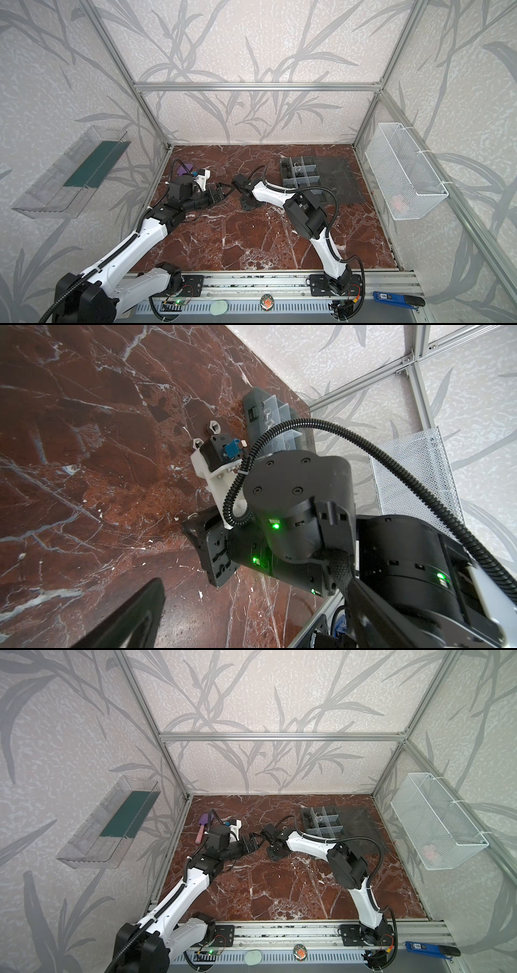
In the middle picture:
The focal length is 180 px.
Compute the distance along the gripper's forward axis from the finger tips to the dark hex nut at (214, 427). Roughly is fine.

The dark hex nut at (214, 427): 12 inches.

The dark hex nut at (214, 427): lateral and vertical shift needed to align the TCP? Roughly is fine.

Translate 3 inches to the left and 1 inch up.

